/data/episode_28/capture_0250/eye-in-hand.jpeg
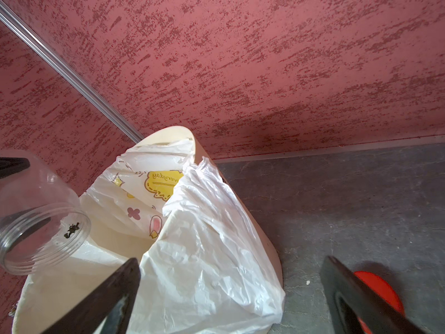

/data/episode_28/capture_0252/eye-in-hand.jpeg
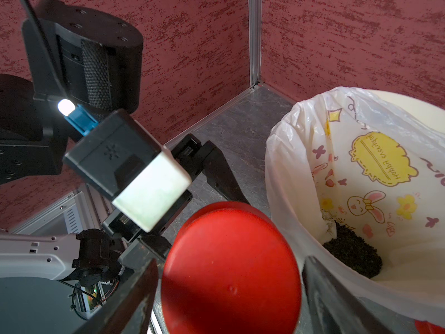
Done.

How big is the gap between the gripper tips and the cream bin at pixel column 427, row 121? 0.329 m
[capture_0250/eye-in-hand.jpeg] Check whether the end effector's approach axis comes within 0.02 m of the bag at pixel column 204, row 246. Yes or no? no
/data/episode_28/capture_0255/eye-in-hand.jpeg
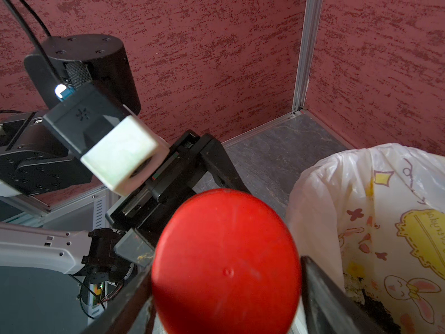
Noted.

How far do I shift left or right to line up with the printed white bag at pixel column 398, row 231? 0.230 m to the right
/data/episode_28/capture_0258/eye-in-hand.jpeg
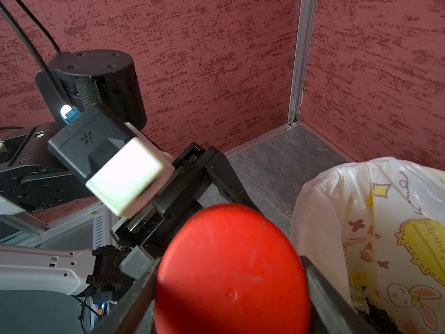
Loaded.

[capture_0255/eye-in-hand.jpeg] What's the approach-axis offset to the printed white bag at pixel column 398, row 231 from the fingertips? 0.128 m
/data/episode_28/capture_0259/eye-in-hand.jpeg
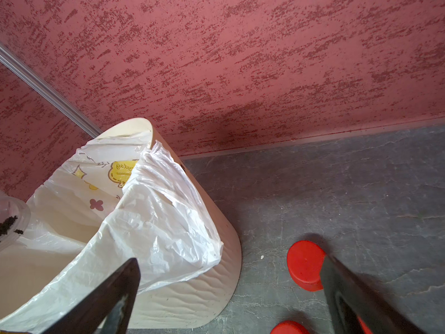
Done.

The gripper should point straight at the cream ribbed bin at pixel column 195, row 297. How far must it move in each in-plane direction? 0.050 m to the left, then 0.202 m down
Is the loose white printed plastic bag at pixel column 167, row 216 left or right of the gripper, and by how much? 0.062 m to the left
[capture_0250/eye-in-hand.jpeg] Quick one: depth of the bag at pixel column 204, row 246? 0.150 m
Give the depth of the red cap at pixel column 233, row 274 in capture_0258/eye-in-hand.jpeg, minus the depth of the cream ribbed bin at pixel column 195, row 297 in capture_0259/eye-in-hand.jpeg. -0.204 m
